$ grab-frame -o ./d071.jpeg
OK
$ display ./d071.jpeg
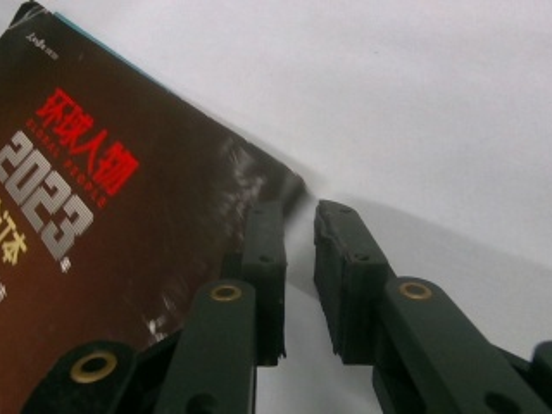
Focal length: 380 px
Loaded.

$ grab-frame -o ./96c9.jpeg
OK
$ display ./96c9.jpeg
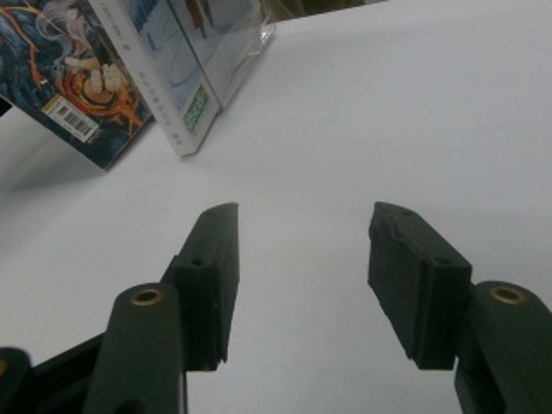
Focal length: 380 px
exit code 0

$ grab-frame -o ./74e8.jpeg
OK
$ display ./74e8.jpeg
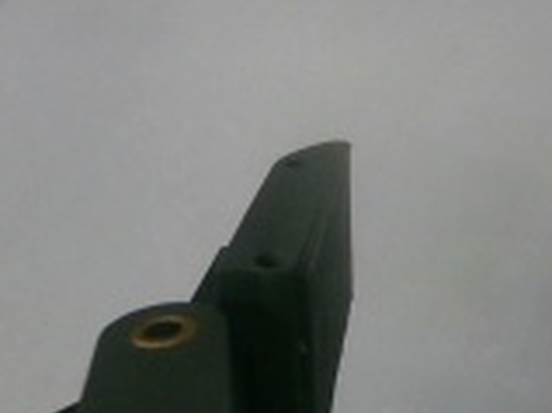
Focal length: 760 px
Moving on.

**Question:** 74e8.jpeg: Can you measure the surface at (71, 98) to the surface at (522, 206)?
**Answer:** Straight-line distance, the surface at (71, 98) to the surface at (522, 206): 16.0 cm.

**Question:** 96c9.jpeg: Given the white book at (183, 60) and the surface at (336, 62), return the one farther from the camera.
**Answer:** Measured from the camera, the farther of the white book at (183, 60) and the surface at (336, 62) is the surface at (336, 62).

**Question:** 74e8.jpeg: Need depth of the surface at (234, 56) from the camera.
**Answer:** The surface at (234, 56) is at a depth of 22.2 cm.

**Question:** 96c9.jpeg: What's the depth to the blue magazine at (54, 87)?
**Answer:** The blue magazine at (54, 87) appears at a camera distance of 29.9 cm.

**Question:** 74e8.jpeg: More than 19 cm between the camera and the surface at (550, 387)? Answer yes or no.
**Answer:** No

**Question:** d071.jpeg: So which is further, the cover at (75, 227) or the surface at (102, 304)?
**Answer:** Out of the cover at (75, 227) and the surface at (102, 304), the one further from the camera is the cover at (75, 227).

